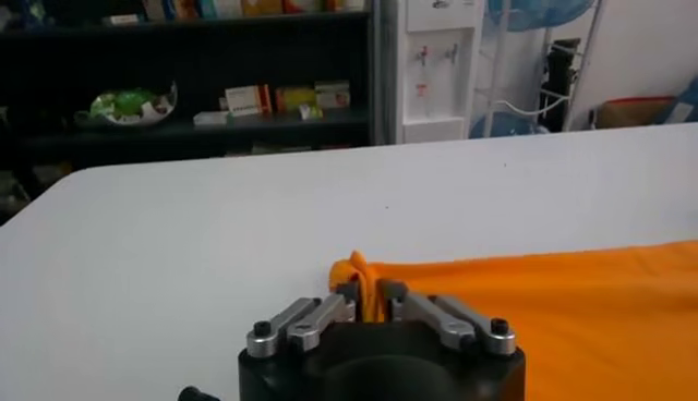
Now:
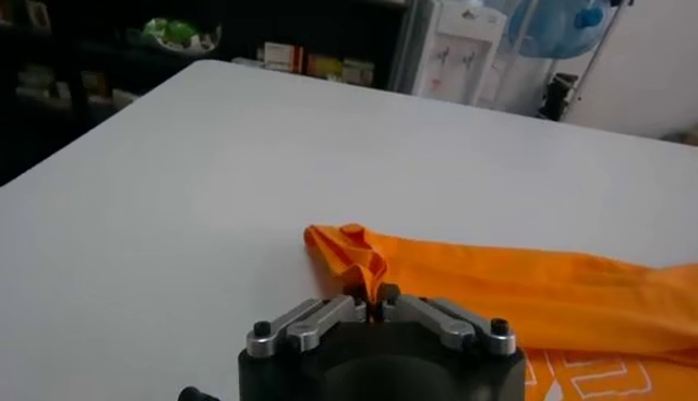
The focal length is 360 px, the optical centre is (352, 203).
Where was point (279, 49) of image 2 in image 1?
[242, 93]
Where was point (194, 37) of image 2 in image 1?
[146, 105]
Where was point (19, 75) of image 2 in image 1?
out of view
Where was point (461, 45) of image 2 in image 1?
[440, 39]
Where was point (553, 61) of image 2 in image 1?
[547, 30]
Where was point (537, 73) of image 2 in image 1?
[532, 46]
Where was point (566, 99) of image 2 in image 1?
[572, 67]
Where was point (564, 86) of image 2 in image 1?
[566, 54]
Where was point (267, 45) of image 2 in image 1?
[228, 92]
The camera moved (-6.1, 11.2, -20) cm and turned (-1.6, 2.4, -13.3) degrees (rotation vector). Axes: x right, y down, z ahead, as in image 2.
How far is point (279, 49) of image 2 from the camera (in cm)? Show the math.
Match in image 1: (242, 93)
Lens distortion: small
Corrected for the turn = (242, 93) rotated by (1.6, -2.4, 13.3) degrees = (254, 56)
Disparity in x = 254 - 279 = -25 px
Pixels from centre = 254 - 352 = -98 px
Depth = (focal length * move right - pixels from centre * move ahead) / disparity = (360 * (-6.1) - (-98) * (-20)) / (-25) = (-2196 - 1960) / (-25) = -4156 / (-25) = 166.2 cm
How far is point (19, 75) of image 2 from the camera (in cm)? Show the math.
Match in image 1: out of view, so can't triangulate
Depth by eye: about 178.5 cm
